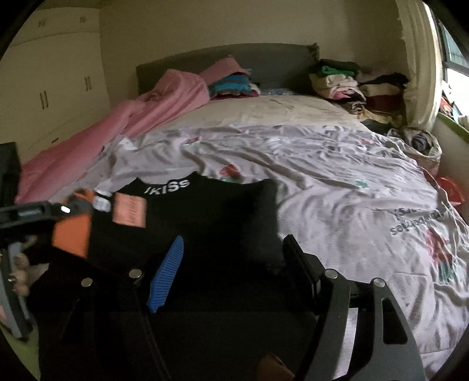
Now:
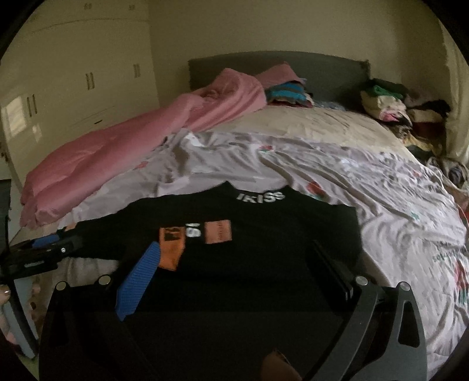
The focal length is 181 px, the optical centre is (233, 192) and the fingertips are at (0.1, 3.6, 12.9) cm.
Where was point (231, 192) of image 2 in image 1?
[140, 187]
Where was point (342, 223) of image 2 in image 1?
[258, 202]
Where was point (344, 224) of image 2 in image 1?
[261, 203]
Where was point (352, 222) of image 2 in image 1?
[268, 199]
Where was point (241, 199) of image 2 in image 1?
[148, 192]
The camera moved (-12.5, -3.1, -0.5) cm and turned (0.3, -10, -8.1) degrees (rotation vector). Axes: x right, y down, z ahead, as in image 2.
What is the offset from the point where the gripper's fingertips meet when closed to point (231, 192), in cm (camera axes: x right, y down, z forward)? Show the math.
Match in image 1: (140, 187)
Lens distortion: too large to triangulate
Depth by eye ≈ 37.2 cm
Right of the camera = (x - centre x) × depth / focal length = (231 - 233) × 37.2 / 181 = -0.4 cm
Down from the camera = (y - centre y) × depth / focal length = (192 - 192) × 37.2 / 181 = 0.0 cm
From the fingertips = (right, down, depth) - fingertips = (-0.4, 0.0, 37.2) - (0.1, 3.6, 12.9) = (-0.5, -3.6, 24.3) cm
Would the fingertips close on that exact spot? no
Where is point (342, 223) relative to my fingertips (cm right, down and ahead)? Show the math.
Match in image 1: (258, 202)
Lens distortion: too large to triangulate
Depth by eye ≈ 27.6 cm
Right of the camera ≈ 19.6 cm
Down from the camera ≈ 5.5 cm
From the fingertips = (right, down, depth) - fingertips = (19.6, 5.5, 27.6) - (0.1, 3.6, 12.9) = (19.5, 1.9, 14.7) cm
Would the fingertips close on that exact spot? no
